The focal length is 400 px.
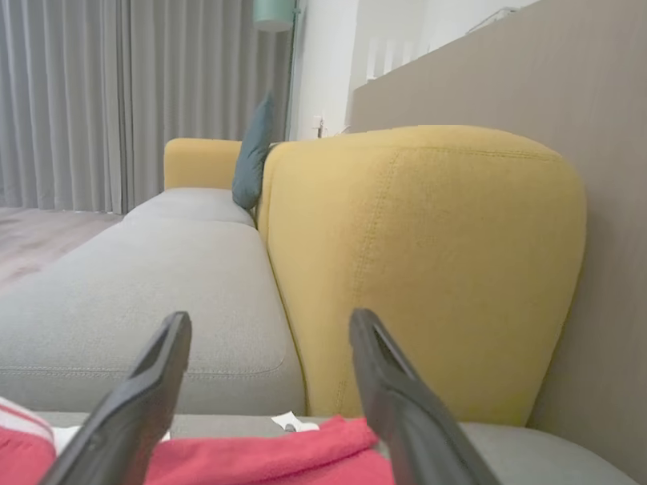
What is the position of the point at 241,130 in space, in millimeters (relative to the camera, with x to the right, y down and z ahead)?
(-722, -969, 3517)

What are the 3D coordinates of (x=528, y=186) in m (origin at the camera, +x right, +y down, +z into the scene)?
(0.227, -0.060, 0.488)

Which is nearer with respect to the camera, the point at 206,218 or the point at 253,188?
the point at 206,218

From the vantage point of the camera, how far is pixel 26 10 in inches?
117.15

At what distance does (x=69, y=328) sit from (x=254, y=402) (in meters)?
0.301

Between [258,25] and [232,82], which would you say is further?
[232,82]

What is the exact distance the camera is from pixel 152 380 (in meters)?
0.080

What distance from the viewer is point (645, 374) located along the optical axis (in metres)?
0.462

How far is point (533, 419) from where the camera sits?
1.943 ft

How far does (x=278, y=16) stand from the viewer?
2.902m

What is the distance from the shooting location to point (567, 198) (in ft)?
1.655

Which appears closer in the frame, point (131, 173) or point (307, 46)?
point (307, 46)

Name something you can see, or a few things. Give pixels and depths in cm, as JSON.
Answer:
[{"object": "jersey", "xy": [248, 483], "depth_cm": 26.8}]

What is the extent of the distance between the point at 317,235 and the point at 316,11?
2.381 m

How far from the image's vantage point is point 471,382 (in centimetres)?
52.3

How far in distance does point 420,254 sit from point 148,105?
3467mm

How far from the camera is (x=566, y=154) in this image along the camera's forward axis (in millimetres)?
614

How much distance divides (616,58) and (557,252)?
255mm
